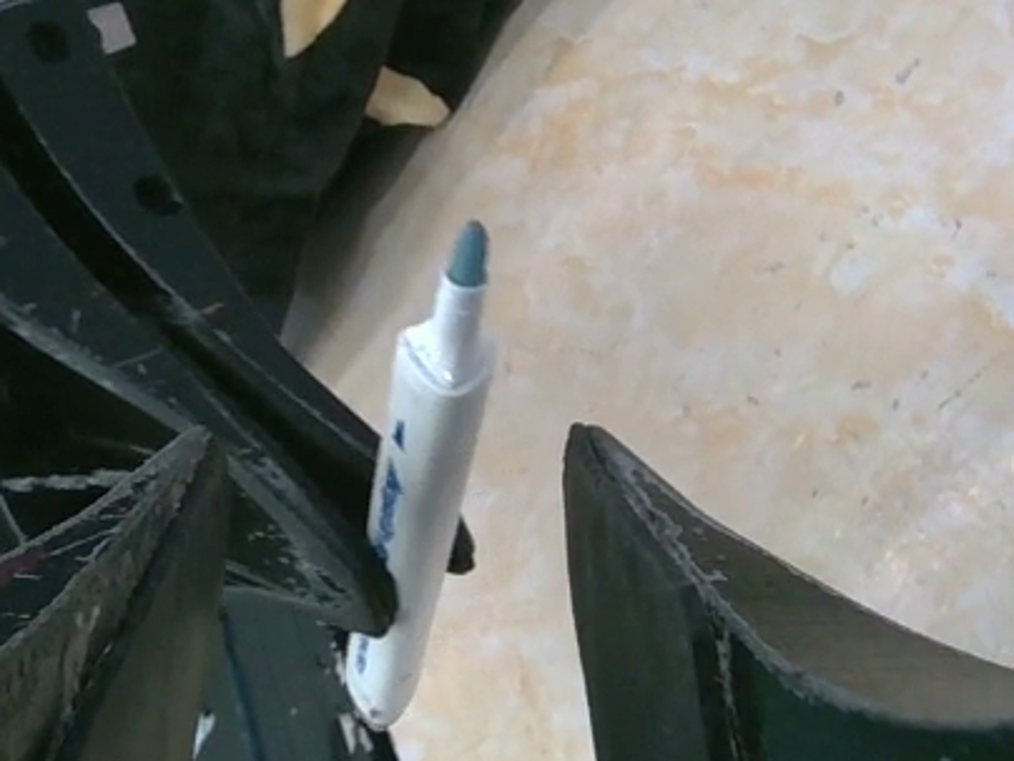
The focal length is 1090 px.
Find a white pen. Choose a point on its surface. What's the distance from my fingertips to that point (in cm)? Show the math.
Where the fingertips would meet: at (398, 449), depth ≈ 14.9 cm
White pen: at (445, 347), depth ≈ 12.9 cm
Ahead = object depth - fingertip depth = 12.9 - 14.9 = -2.0 cm
Right of the fingertips ≈ 0.6 cm
Down from the fingertips ≈ -1.5 cm
Straight-line distance = √(ahead² + right² + down²) = √((-2.0)² + 0.6² + (-1.5)²) = 2.6 cm
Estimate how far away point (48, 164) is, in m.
0.184
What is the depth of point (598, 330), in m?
0.434
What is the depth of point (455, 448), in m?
0.139
